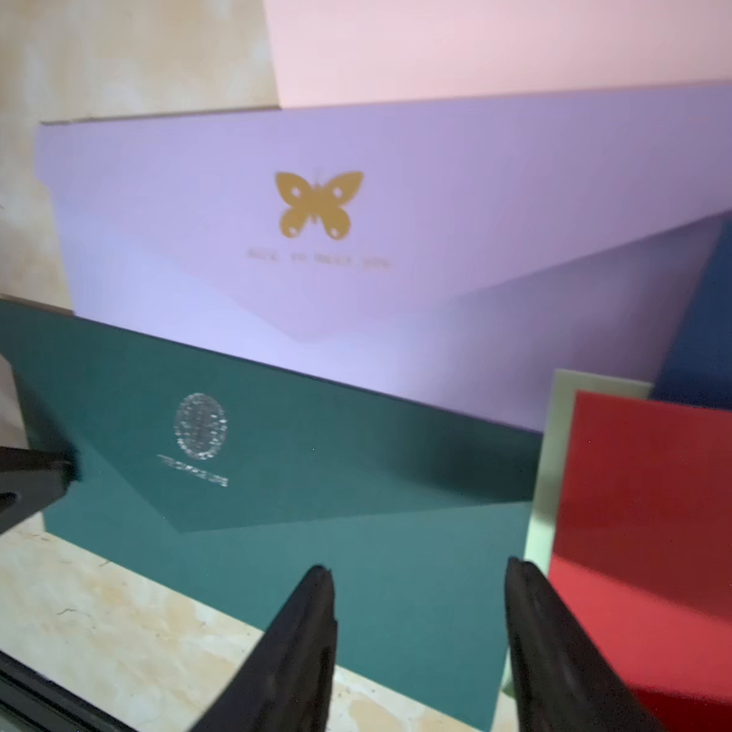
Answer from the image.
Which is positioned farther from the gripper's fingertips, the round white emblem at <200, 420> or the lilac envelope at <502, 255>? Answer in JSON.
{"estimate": "round white emblem"}
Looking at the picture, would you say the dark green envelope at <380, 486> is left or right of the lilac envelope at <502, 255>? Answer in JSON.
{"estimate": "left"}
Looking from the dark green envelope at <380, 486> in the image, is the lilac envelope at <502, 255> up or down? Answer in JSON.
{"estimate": "up"}
